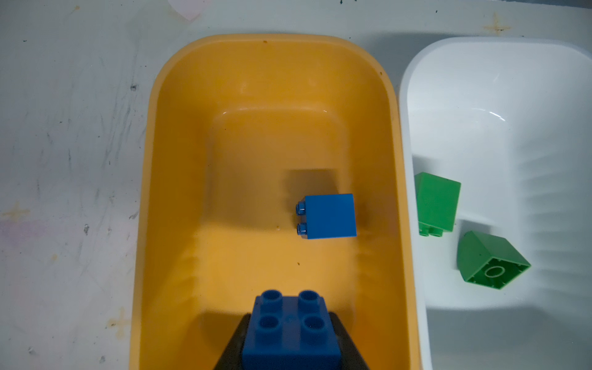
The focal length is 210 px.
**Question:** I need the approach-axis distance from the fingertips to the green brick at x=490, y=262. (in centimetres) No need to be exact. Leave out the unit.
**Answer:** 7

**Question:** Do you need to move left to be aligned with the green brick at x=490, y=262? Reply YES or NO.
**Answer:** NO

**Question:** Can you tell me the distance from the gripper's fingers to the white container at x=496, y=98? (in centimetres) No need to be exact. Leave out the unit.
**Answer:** 25

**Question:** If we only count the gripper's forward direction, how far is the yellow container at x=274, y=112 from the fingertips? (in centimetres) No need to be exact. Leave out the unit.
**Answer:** 15

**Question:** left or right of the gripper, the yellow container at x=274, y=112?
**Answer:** left

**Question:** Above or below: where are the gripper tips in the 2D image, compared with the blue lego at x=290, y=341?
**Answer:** above

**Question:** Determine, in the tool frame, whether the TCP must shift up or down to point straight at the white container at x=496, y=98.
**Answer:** up

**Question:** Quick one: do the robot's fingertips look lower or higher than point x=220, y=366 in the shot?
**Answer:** higher

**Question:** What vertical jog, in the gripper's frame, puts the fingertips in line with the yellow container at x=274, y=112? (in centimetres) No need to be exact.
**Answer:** 7 up

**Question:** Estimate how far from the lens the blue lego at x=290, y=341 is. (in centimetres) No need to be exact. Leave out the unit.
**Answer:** 7

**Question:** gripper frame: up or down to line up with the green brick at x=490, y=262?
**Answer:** down

